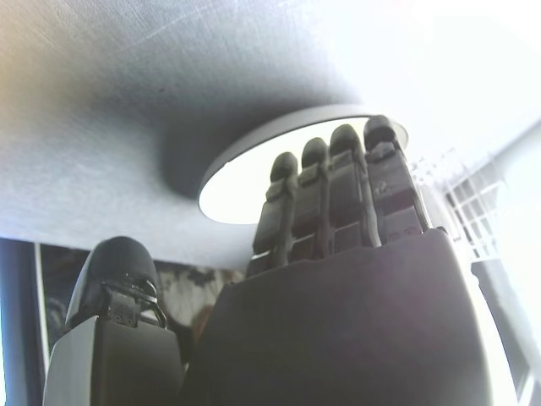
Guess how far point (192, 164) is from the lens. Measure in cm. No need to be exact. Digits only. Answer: 21
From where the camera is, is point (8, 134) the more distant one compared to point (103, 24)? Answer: yes
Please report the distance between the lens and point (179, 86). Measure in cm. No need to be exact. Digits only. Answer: 14
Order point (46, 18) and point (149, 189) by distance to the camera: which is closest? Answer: point (46, 18)
